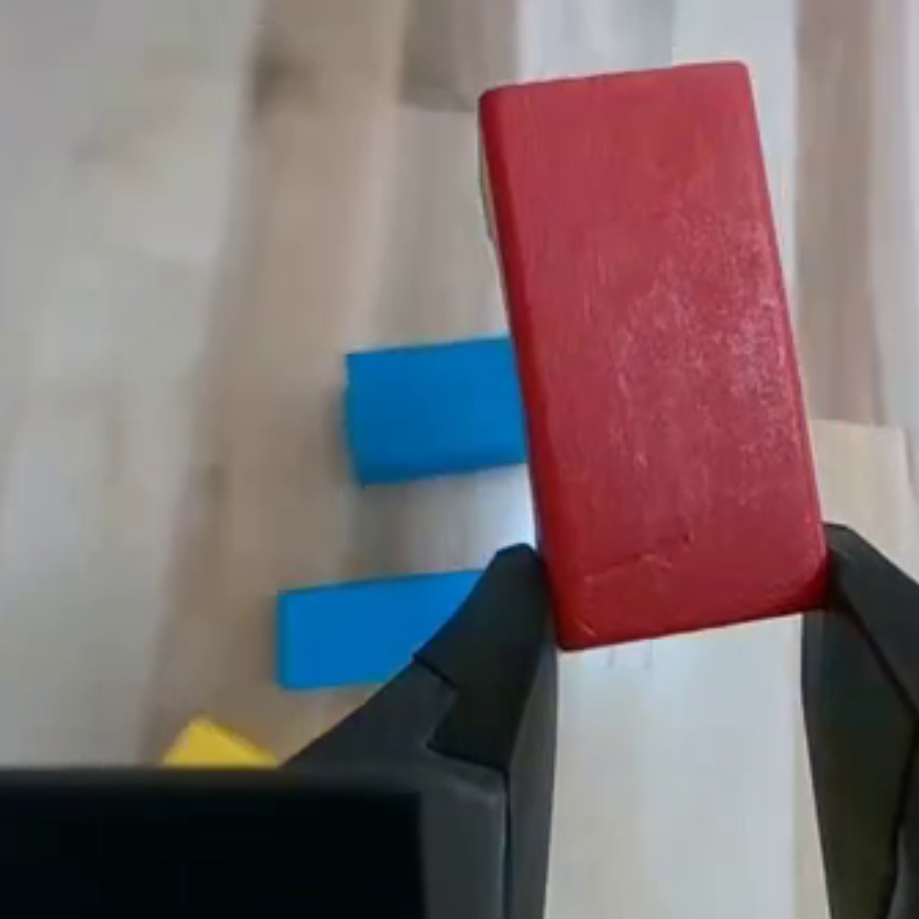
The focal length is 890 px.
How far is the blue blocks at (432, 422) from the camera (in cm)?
22.4
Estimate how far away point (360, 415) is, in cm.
21.8
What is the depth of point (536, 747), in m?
0.081
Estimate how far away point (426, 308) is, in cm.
25.8
